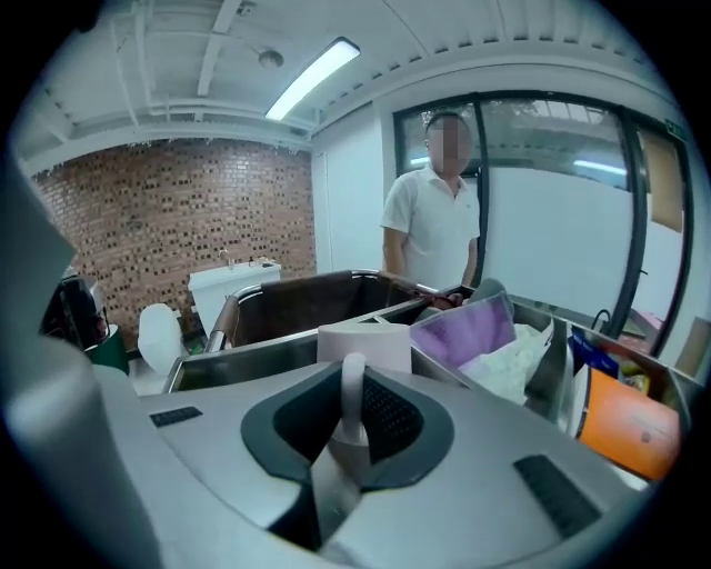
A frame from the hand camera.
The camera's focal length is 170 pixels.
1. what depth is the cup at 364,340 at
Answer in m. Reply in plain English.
The depth of the cup at 364,340 is 0.106 m.
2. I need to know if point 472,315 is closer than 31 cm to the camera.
yes
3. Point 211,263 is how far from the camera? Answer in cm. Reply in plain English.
Seen from the camera, point 211,263 lies at a depth of 176.4 cm.
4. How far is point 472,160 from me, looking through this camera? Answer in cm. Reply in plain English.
Along the camera's viewing axis, point 472,160 is 125.2 cm out.
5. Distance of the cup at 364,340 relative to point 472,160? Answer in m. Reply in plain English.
From point 472,160 to the cup at 364,340 it is 2.051 m.
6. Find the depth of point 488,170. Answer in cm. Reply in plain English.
In camera coordinates, point 488,170 has a depth of 119.1 cm.
